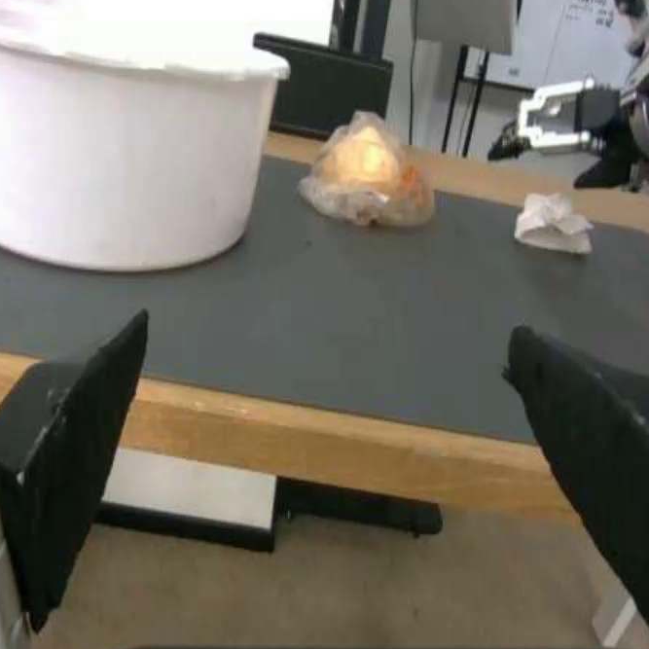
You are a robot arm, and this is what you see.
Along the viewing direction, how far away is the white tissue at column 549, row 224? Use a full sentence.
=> Looking through the camera, the white tissue at column 549, row 224 is about 43.3 cm away.
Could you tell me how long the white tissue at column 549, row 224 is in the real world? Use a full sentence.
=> Taking its longest dimension, the white tissue at column 549, row 224 measures about 6.4 cm.
